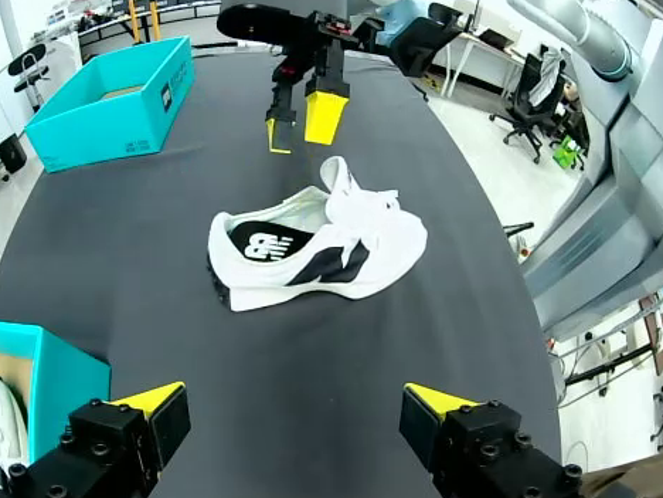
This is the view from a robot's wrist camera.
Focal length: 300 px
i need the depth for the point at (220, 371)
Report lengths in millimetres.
about 303 mm
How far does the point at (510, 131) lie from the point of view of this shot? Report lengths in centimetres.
about 265.5 cm
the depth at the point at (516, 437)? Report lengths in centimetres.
about 5.6 cm
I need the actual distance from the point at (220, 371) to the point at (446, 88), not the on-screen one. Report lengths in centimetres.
about 351.1 cm
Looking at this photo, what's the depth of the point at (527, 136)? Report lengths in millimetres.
about 2433 mm
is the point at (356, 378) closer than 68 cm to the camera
yes
